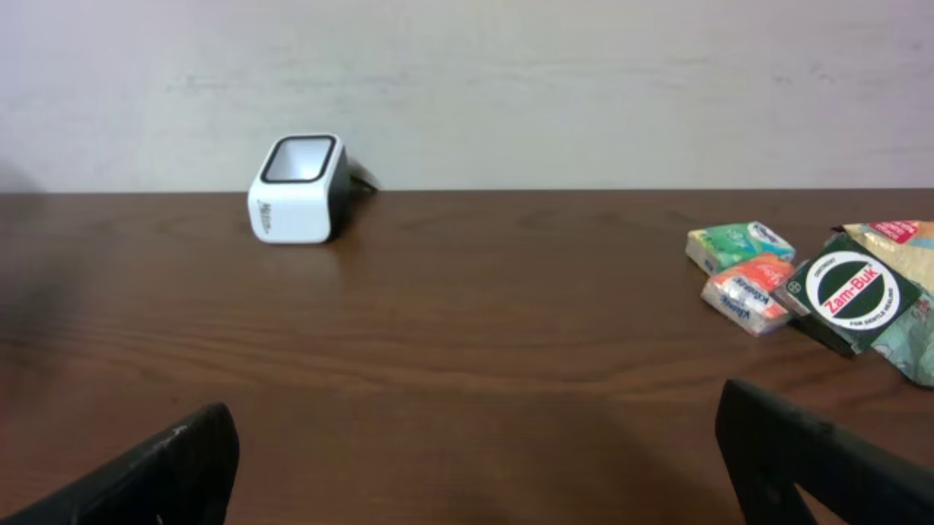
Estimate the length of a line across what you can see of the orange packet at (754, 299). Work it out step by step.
Physical size ≈ 5.9 cm
Edge pixels: (739, 264), (769, 331)
Apparent size = √((769 − 739)² + (331 − 264)²) = 73 px
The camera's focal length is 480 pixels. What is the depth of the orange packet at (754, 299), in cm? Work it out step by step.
Distance from the camera = focal length × physical size / apparent size = 480 × 5.9 / 73 = 38.8 cm
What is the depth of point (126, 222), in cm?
58.1
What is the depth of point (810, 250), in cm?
45.7
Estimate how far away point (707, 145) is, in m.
0.560
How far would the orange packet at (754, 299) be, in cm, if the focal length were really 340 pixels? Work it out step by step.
Distance from the camera = focal length × physical size / apparent size = 340 × 5.9 / 73 = 27.5 cm
